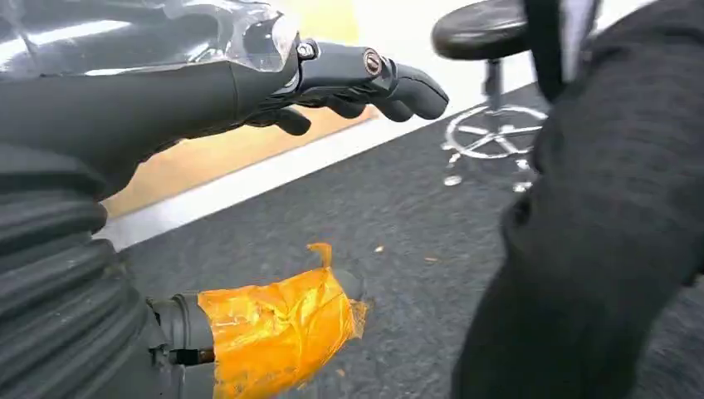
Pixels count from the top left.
**Do you think the point at x=245, y=243 or the point at x=406, y=272 is closer to the camera? Use a full sentence.**
Looking at the point at x=245, y=243 and the point at x=406, y=272, the camera sits closer to the point at x=406, y=272.

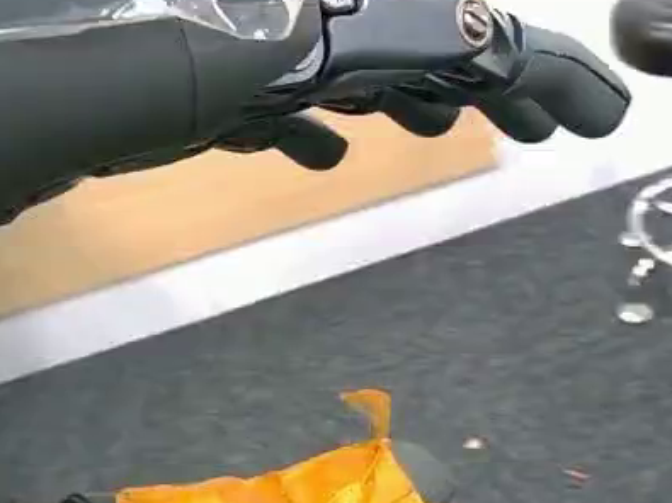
**Do you think the point at x=222, y=271 or the point at x=436, y=386 is closer to the camera? Use a full sentence.**
Looking at the point at x=222, y=271 and the point at x=436, y=386, the camera sits closer to the point at x=436, y=386.

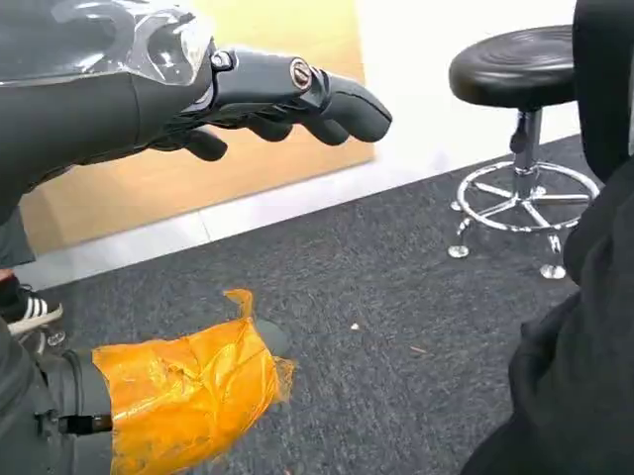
**Do you think the point at x=472, y=430 or the point at x=96, y=291 is closer to the camera? Use a full sentence.**
Looking at the point at x=472, y=430 and the point at x=96, y=291, the camera sits closer to the point at x=472, y=430.

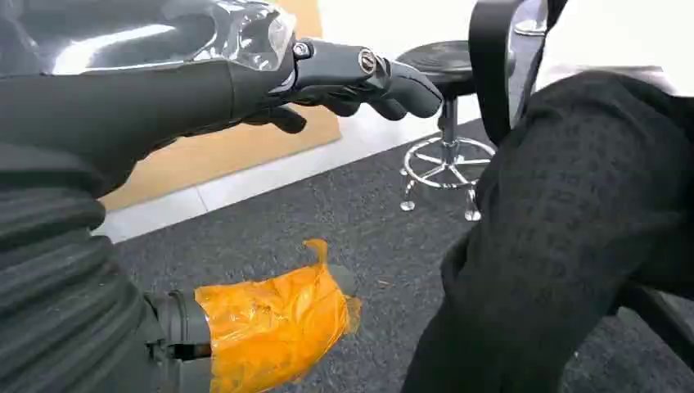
**Do you think the point at x=497, y=100 or the point at x=394, y=187 is closer to the camera? Use a full sentence.**
Looking at the point at x=497, y=100 and the point at x=394, y=187, the camera sits closer to the point at x=497, y=100.

